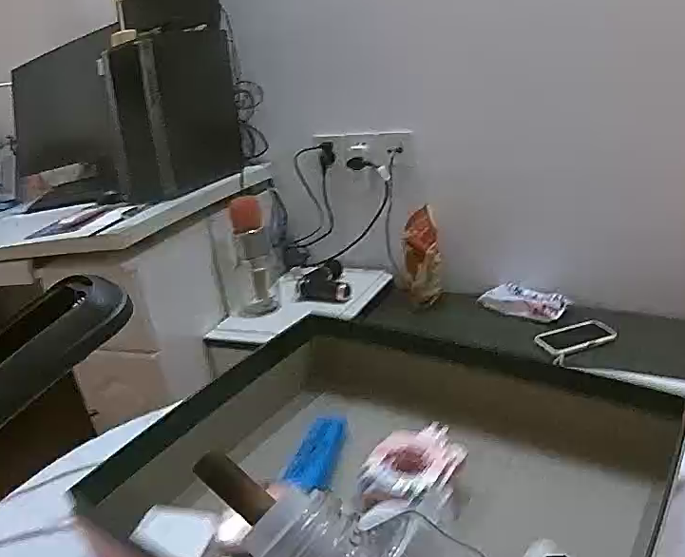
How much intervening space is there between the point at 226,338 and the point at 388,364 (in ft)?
2.856

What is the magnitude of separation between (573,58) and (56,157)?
1.369m

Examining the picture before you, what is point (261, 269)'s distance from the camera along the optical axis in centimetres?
128.0

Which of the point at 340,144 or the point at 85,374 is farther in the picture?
the point at 340,144

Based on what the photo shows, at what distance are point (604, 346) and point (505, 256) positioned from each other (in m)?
0.334

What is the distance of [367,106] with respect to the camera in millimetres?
1331

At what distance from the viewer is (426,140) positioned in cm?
130.3

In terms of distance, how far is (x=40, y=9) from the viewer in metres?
1.630

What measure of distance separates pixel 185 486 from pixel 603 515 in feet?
0.839

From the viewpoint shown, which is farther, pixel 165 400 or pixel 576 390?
pixel 165 400

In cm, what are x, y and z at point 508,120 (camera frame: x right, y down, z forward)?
(34.5, -35.5, 120.9)

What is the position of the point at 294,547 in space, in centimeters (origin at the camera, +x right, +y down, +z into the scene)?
(-0.9, 4.8, 9.8)

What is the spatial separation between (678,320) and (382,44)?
90.2cm

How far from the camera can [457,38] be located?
1.187 meters

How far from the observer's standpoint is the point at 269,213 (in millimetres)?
1474

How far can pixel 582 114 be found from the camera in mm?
1135

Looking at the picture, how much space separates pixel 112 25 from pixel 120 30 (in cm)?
16.9

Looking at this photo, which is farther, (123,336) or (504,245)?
(504,245)

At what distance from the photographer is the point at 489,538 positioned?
0.280m

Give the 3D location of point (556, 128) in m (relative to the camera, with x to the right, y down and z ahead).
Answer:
(0.439, -0.337, 1.169)

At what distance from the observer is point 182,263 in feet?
3.917

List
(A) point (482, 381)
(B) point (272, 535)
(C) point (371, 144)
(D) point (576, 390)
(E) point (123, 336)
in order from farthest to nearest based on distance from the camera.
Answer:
(C) point (371, 144) > (E) point (123, 336) > (A) point (482, 381) > (D) point (576, 390) > (B) point (272, 535)

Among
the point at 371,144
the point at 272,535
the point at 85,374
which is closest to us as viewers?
the point at 272,535
